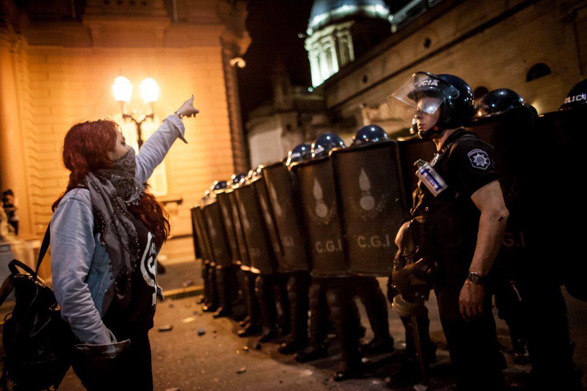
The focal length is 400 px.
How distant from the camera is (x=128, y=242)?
216 cm

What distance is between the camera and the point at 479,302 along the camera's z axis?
6.49ft

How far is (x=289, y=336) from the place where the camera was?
4.82 meters

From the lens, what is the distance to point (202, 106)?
16859 mm

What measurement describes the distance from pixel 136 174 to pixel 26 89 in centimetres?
1559

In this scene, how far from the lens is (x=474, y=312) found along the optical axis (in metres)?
2.00

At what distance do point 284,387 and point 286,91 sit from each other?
37.4m

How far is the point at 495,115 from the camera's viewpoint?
2723 mm

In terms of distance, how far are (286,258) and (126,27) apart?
1551 centimetres

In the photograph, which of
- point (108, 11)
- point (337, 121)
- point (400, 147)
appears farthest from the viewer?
point (337, 121)

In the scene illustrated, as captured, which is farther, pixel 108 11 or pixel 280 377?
pixel 108 11

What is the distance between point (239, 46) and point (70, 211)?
1906 centimetres

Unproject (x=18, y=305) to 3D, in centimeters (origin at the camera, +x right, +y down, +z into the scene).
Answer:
(-133, 53, 194)

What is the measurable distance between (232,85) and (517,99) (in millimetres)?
15577

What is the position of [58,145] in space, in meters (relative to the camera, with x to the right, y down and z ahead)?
(-1.45, -0.31, 2.48)

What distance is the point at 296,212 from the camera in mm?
4211

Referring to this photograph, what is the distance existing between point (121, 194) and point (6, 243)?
8.31m

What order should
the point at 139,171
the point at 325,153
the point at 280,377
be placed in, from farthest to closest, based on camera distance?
1. the point at 325,153
2. the point at 280,377
3. the point at 139,171

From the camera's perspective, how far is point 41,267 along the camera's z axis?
43.2 ft

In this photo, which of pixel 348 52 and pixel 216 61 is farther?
pixel 348 52

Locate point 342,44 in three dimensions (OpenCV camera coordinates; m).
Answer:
(5.68, -17.38, 46.41)

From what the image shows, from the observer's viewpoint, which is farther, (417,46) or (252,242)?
(417,46)

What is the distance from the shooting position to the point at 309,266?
4.14 meters
